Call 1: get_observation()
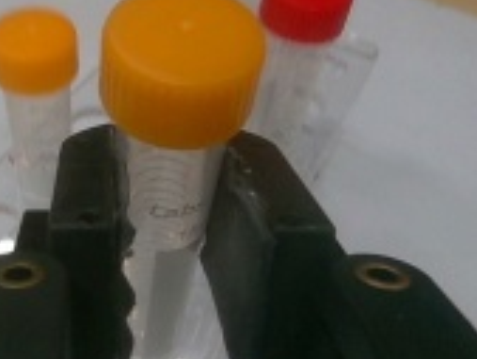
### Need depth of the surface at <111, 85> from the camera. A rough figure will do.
Roughly 7 cm.

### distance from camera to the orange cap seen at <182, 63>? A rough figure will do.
Roughly 6 cm.

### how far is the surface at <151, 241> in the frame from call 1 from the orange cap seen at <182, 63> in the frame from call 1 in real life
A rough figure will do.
Best guess: 4 cm.

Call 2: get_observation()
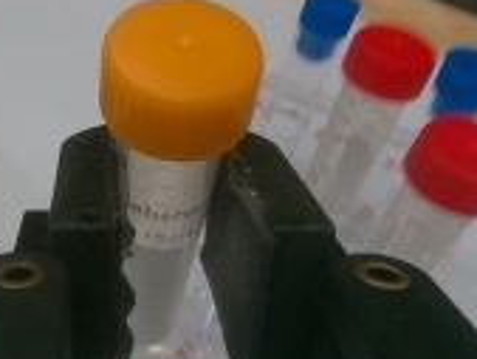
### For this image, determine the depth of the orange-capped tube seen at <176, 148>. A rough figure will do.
7 cm.

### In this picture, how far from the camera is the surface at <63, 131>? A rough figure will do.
The surface at <63, 131> sits about 29 cm away.

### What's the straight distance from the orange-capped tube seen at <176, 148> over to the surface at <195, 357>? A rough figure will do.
Approximately 10 cm.

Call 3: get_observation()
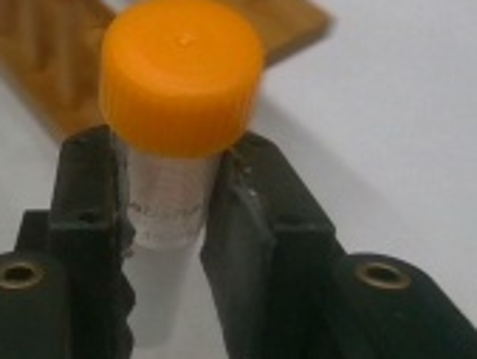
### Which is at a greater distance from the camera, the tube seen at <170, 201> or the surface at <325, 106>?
The surface at <325, 106> is farther.

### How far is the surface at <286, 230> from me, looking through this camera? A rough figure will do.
That's 8 cm.

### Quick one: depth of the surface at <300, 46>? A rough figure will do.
Roughly 20 cm from the viewpoint.

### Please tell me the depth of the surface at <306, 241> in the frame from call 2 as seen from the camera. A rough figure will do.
Depth: 8 cm.

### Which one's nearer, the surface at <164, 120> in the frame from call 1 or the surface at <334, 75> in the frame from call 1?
That's the surface at <164, 120> in the frame from call 1.

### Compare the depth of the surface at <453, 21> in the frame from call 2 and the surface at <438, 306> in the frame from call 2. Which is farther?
That would be the surface at <453, 21> in the frame from call 2.

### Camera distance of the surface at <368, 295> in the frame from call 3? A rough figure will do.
It's 7 cm away.

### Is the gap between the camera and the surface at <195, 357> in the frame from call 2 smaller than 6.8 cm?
no

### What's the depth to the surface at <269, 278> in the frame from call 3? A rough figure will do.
Its depth is about 8 cm.

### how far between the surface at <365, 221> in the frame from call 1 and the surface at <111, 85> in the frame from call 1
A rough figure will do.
Around 22 cm, point to point.

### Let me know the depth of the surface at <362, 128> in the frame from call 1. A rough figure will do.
31 cm or so.

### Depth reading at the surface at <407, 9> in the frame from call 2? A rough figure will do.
Around 47 cm.

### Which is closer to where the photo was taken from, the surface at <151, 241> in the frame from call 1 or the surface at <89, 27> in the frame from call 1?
It looks like the surface at <151, 241> in the frame from call 1 is nearer.

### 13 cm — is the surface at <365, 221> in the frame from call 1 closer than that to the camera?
no

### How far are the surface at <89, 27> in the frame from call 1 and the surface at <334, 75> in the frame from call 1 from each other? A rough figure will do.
I get 16 cm.

